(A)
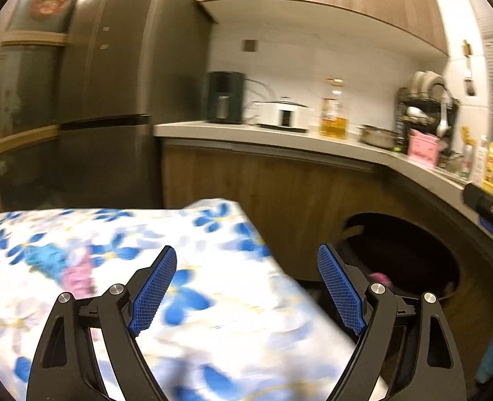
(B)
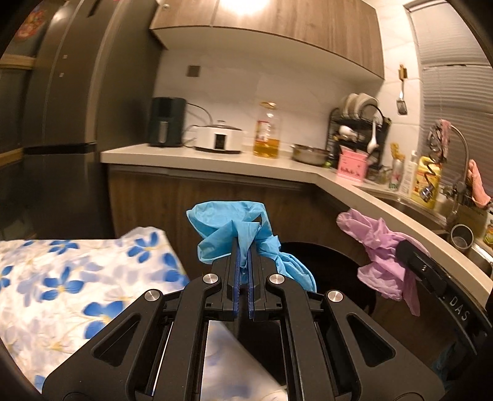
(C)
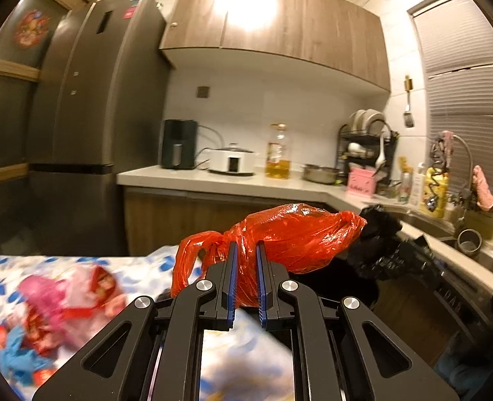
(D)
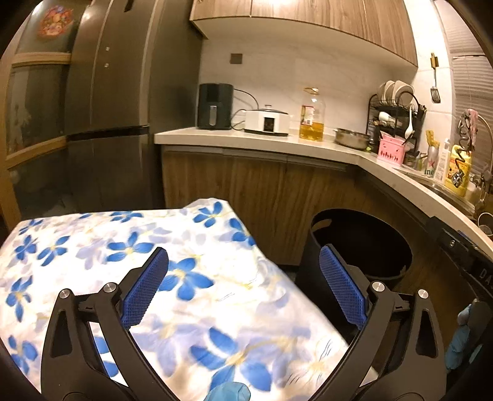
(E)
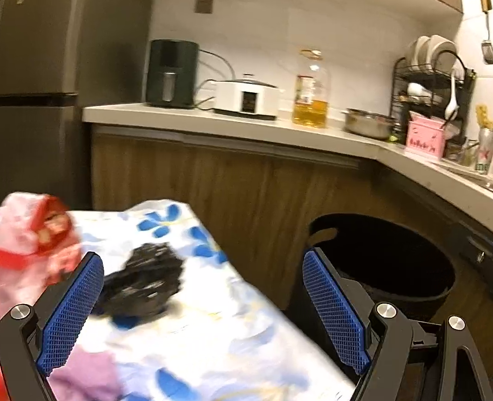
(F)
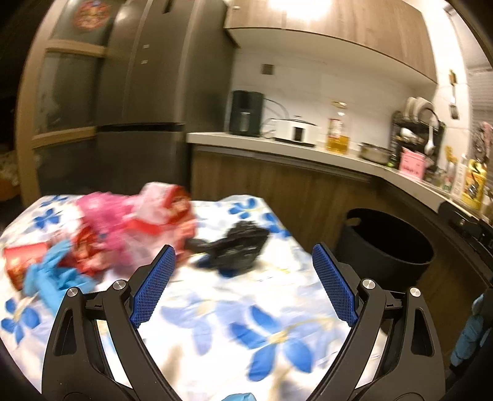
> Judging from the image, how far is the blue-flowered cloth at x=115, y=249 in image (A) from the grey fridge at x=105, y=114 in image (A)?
The straight-line distance between the blue-flowered cloth at x=115, y=249 in image (A) and the grey fridge at x=105, y=114 in image (A) is 71 centimeters.
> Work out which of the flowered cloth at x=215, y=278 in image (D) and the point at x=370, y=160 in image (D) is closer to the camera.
Of the flowered cloth at x=215, y=278 in image (D) and the point at x=370, y=160 in image (D), nearest the camera position is the flowered cloth at x=215, y=278 in image (D).
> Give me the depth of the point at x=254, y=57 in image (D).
The point at x=254, y=57 in image (D) appears at a camera distance of 108 centimeters.
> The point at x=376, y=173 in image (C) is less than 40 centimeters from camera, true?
No.
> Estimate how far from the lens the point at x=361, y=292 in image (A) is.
Judging by eye, the point at x=361, y=292 in image (A) is 7 centimeters from the camera.
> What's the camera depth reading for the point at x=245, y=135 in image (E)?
The range from the camera to the point at x=245, y=135 in image (E) is 83 centimeters.
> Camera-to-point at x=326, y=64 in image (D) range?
Along the camera's viewing axis, the point at x=326, y=64 in image (D) is 103 centimeters out.
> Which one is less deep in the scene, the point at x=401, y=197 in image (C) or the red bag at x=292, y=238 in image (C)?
From the camera's viewpoint, the closer of the point at x=401, y=197 in image (C) and the red bag at x=292, y=238 in image (C) is the red bag at x=292, y=238 in image (C).
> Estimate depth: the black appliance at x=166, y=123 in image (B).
Looking through the camera, the black appliance at x=166, y=123 in image (B) is about 92 centimeters away.
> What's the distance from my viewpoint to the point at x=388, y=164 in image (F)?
From the lens, the point at x=388, y=164 in image (F) is about 101 centimeters away.
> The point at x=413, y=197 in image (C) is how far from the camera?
The depth of the point at x=413, y=197 in image (C) is 78 centimeters.
